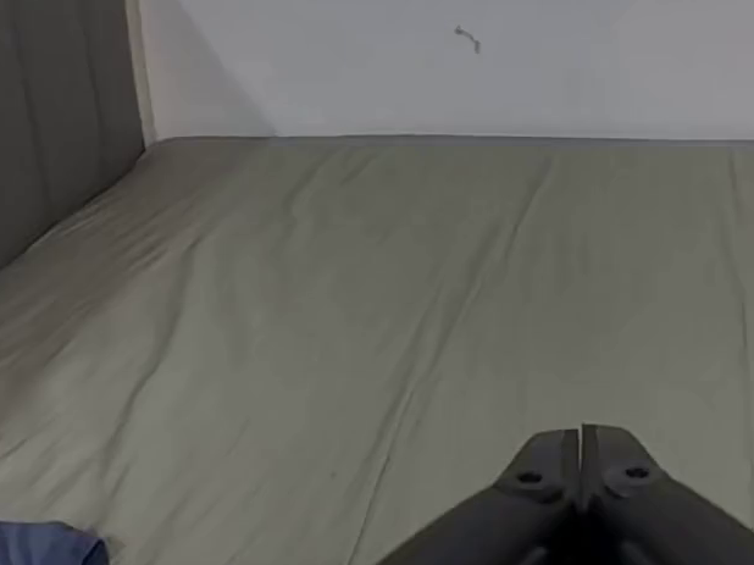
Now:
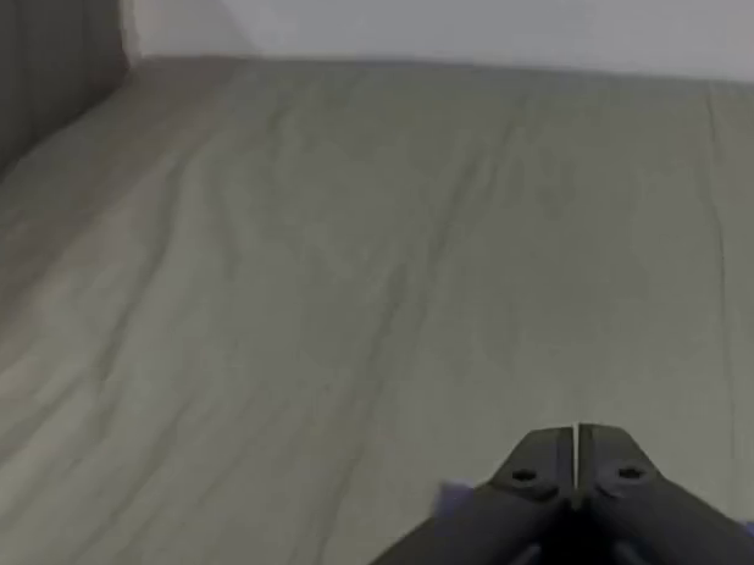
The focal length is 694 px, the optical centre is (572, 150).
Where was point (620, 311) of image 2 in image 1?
[635, 387]
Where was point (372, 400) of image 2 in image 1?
[375, 487]
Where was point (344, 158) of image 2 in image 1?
[357, 235]
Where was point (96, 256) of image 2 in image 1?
[106, 340]
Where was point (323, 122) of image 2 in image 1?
[337, 200]
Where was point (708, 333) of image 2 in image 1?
[727, 406]
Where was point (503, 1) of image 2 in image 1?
[517, 70]
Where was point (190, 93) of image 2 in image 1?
[207, 173]
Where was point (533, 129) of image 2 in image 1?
[550, 199]
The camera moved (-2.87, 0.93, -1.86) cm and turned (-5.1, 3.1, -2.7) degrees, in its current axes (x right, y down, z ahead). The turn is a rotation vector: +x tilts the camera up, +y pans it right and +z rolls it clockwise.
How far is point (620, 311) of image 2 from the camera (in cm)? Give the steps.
In image 1: (635, 387)
Lens distortion: too large to triangulate
Depth: about 60.1 cm
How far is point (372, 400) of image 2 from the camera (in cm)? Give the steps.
In image 1: (375, 487)
Lens distortion: too large to triangulate
Depth: about 47.2 cm
